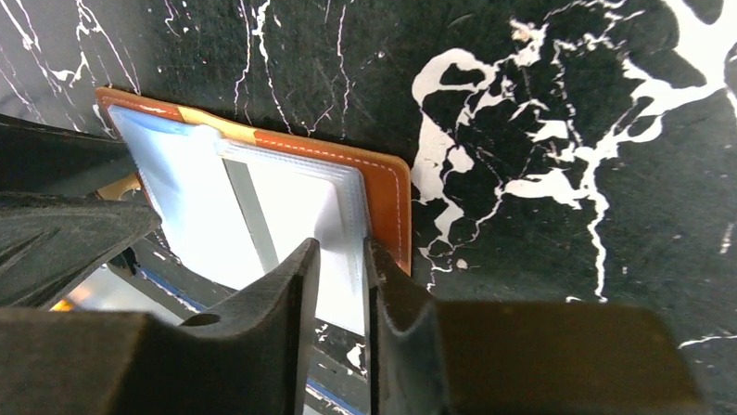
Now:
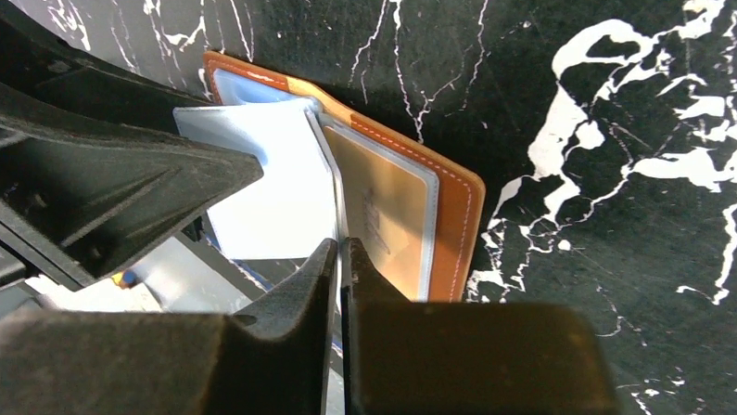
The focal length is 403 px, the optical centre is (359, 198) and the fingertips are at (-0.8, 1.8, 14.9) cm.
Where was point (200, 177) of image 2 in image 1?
[84, 235]
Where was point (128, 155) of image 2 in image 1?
out of view
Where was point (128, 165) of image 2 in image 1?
out of view
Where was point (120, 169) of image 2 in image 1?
out of view
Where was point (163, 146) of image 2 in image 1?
[29, 210]
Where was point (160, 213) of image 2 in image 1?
[41, 280]
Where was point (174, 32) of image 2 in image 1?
[60, 68]
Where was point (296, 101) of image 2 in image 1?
[192, 132]
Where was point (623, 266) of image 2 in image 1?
[516, 281]
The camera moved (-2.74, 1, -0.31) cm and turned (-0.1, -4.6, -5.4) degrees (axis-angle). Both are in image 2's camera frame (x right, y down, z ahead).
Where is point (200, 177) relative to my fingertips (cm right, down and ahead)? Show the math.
In image 1: (84, 235)
Lens distortion: small
With the camera's turn undone = (84, 235) rotated by (0.1, 4.6, 5.4) degrees = (127, 209)
Parallax in x = 127 - 200 = -73 px
Pixels from centre = 127 - 359 = -232 px
Depth = (focal length * move right - pixels from centre * move ahead) / parallax = (403 * (-2.74) - (-232) * (-0.31)) / (-73) = (-1104.22 - 71.92) / (-73) = -1176.14 / (-73) = 16.1 cm
Right of the camera = (x - centre x) * depth / focal length = (200 - 359) * 16.1 / 403 = -6.4 cm
Down from the camera = (y - centre y) * depth / focal length = (177 - 198) * 16.1 / 403 = -0.8 cm
Offset = (right, down, depth) - fingertips = (-6.4, -0.8, 16.1) - (-0.8, 1.8, 14.9) = (-5.6, -2.6, 1.2) cm
Is that point where the fingertips would close? no
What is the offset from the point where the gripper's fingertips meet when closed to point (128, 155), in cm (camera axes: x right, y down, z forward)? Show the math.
In image 1: out of view, so can't triangulate
Depth: about 14.8 cm
Right of the camera = (x - centre x) * depth / focal length = (128 - 359) * 14.8 / 403 = -8.5 cm
Down from the camera = (y - centre y) * depth / focal length = (155 - 198) * 14.8 / 403 = -1.6 cm
Offset = (right, down, depth) - fingertips = (-8.5, -1.6, 14.8) - (-0.8, 1.8, 14.9) = (-7.7, -3.4, -0.1) cm
Is that point where the fingertips would close? no
